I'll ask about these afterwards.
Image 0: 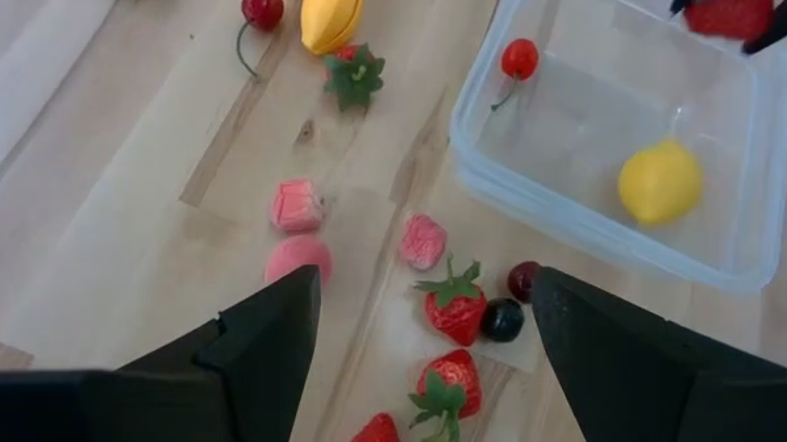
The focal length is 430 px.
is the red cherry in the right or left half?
Right

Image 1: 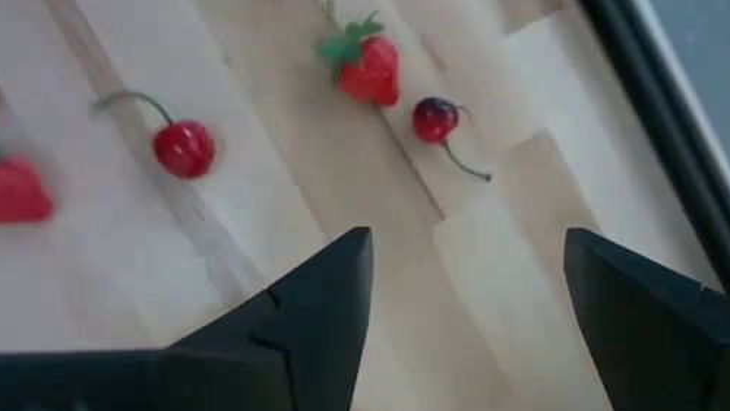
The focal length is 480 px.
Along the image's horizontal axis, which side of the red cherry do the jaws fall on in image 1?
Right

